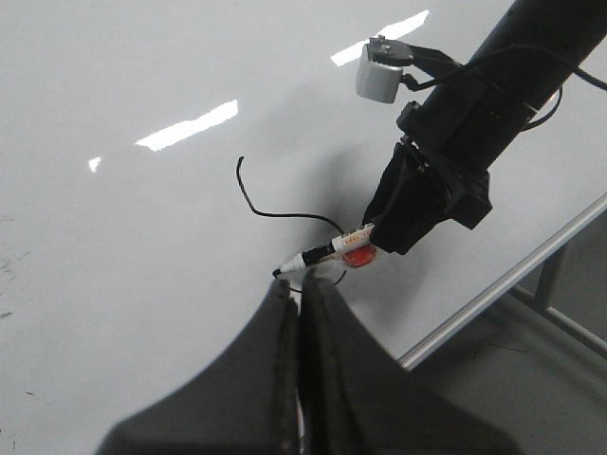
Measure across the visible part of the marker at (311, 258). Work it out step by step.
True size ≈ 9.0 cm
Endpoints: (273, 275), (370, 233)
Apparent size = √((370 − 273)² + (275 − 233)²) = 106 px
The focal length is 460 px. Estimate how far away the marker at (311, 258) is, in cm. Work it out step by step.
Distance from the camera = focal length × true size ÷ apparent size = 460 × 9.0 ÷ 106 = 39.1 cm
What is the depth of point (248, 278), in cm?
38.1
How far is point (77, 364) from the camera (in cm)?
32.5
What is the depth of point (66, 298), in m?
0.32
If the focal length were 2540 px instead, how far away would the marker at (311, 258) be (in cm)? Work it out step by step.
Distance from the camera = focal length × true size ÷ apparent size = 2540 × 9.0 ÷ 106 = 215.7 cm
